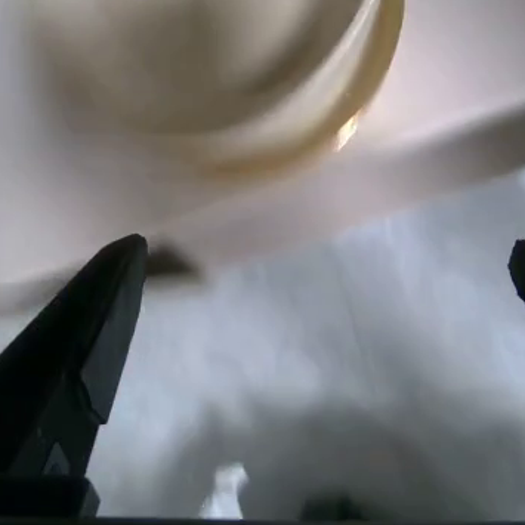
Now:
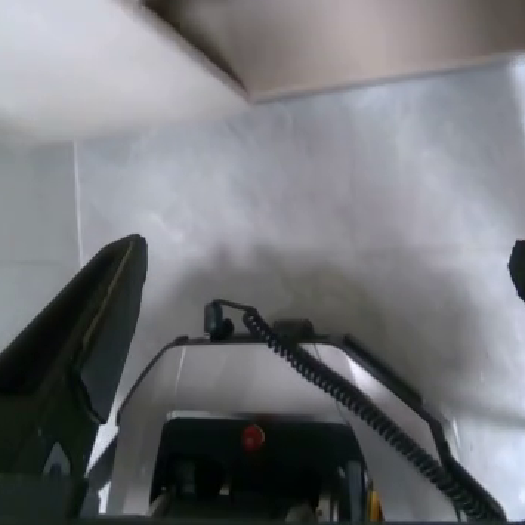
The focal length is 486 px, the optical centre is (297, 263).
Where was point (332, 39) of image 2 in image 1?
[296, 187]
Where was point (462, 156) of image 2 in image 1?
[482, 275]
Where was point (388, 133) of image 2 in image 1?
[386, 264]
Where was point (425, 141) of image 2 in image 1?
[433, 265]
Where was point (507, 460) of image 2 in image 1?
out of view
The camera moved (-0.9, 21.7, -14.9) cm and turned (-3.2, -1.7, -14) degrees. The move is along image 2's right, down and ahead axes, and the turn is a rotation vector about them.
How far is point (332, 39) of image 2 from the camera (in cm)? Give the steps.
In image 1: (296, 187)
Lens distortion: small
Corrected for the turn = (296, 187) rotated by (3.2, 1.7, 14) degrees = (332, 163)
Shift in y = 163 - 39 = 124 px
Pixels from centre = 163 - 263 = -100 px
Depth = (focal length · move down - pixels from centre · move ahead) / shift = (486 · 21.7 - (-100) · (-14.9)) / 124 = (10546.2 - 1490) / 124 = 9056.2 / 124 = 73.0 cm
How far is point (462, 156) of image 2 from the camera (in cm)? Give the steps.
In image 1: (482, 275)
Lens distortion: small
Corrected for the turn = (482, 275) rotated by (3.2, 1.7, 14) degrees = (493, 295)
Shift in y = 295 - 156 = 139 px
Pixels from centre = 295 - 263 = 32 px
Depth = (focal length · move down - pixels from centre · move ahead) / shift = (486 · 21.7 - 32 · (-14.9)) / 139 = (10546.2 - (-476.8)) / 139 = 11023 / 139 = 79.3 cm
